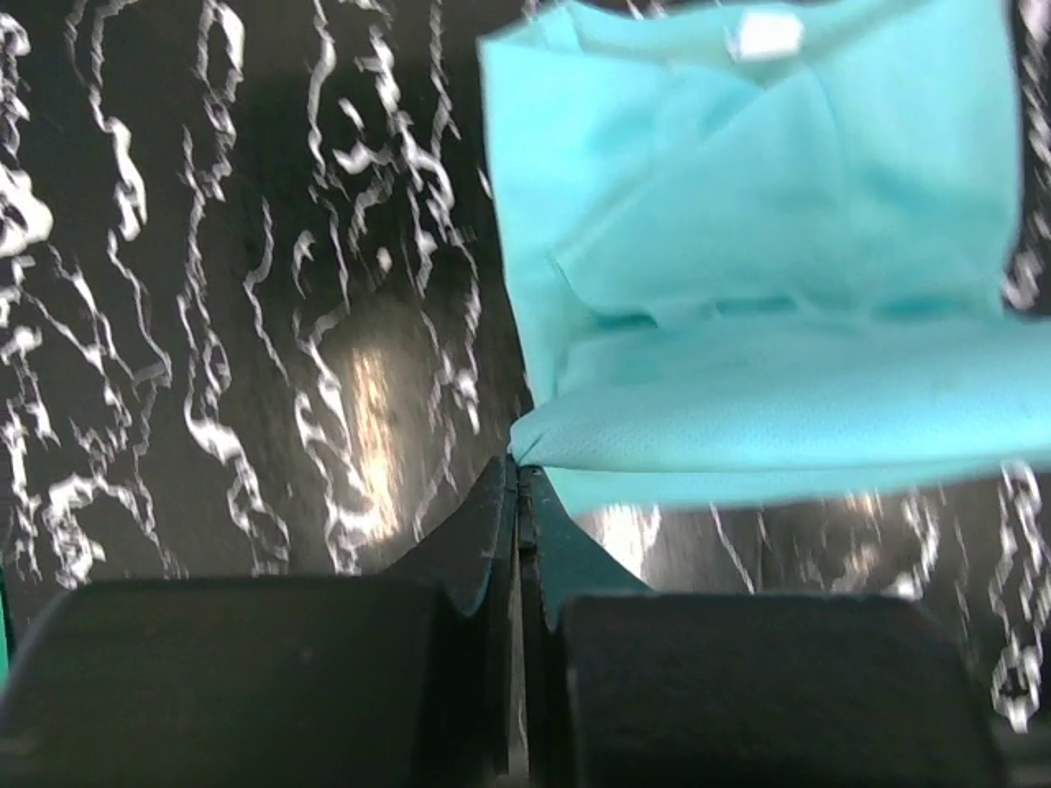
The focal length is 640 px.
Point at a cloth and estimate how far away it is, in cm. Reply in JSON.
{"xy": [757, 233], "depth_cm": 27.8}
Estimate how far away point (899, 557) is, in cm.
32.4
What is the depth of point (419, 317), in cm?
30.8
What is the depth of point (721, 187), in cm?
27.5
